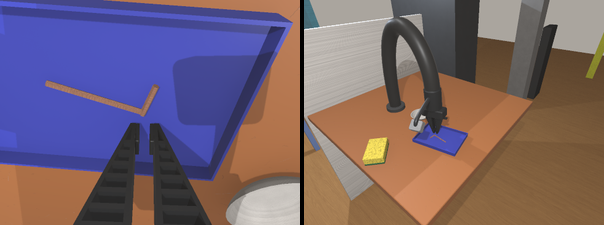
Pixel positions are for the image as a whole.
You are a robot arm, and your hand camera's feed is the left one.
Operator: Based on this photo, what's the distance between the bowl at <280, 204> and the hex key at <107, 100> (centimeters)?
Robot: 20.0 cm
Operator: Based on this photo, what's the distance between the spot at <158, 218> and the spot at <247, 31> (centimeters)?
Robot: 9.8 cm
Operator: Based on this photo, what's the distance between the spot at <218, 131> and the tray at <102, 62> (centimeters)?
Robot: 9.3 cm
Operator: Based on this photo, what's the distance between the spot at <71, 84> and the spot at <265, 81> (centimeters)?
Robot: 11.8 cm
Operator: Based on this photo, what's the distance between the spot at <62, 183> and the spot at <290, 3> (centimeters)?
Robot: 22.1 cm
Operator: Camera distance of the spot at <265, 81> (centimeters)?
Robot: 13.2 cm
